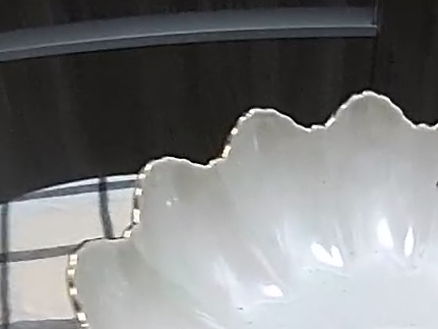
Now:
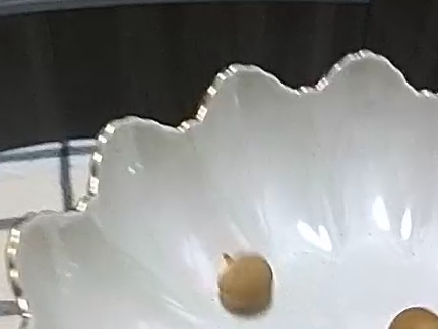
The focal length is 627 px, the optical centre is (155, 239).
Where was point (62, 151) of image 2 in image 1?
[100, 186]
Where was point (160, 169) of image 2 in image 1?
[192, 201]
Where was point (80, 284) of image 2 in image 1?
[128, 301]
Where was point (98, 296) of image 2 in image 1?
[142, 311]
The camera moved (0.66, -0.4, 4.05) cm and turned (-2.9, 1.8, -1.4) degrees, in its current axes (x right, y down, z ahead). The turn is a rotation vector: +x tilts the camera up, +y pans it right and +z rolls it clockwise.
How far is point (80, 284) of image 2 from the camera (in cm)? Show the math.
Same point in image 1: (128, 301)
Lens distortion: small
With the camera's turn undone = (128, 301) rotated by (2.9, -1.8, 1.4) degrees = (107, 268)
Shift in x = 107 − 80 = 27 px
Pixels from centre = 107 − 155 = -48 px
Depth = (focal length × move right − pixels from centre × move ahead) / shift = (627 × 0.66 − (-48) × 4.05) / 27 = (413.82 − (-194.4)) / 27 = 608.22 / 27 = 22.5 cm
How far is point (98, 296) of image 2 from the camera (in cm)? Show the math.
Same point in image 1: (142, 311)
Lens distortion: small
With the camera's turn undone = (142, 311) rotated by (2.9, -1.8, 1.4) degrees = (121, 278)
Shift in x = 121 − 98 = 23 px
Pixels from centre = 121 − 155 = -34 px
Depth = (focal length × move right − pixels from centre × move ahead) / shift = (627 × 0.66 − (-34) × 4.05) / 23 = (413.82 − (-137.7)) / 23 = 551.52 / 23 = 24.0 cm
